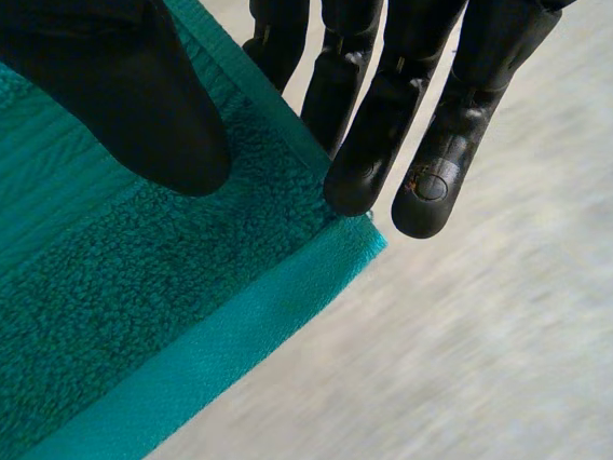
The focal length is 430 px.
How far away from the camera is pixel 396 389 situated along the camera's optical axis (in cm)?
61.7

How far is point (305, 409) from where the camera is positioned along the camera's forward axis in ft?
1.946

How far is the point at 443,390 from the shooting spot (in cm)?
62.5

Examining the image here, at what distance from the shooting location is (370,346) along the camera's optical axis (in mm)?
614

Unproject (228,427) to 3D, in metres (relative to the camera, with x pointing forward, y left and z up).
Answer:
(0.567, 0.105, -0.264)

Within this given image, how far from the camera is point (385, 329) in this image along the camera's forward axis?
2.031 ft

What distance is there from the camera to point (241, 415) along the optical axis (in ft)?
1.878

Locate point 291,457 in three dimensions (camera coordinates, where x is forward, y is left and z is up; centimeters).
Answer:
(58.7, 2.0, -31.4)

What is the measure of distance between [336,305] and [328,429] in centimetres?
17.3

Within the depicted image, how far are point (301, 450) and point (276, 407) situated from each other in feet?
0.233

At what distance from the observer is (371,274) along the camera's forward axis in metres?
0.620

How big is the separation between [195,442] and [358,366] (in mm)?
243

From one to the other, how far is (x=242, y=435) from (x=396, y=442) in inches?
8.67

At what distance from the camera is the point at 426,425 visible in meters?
0.619
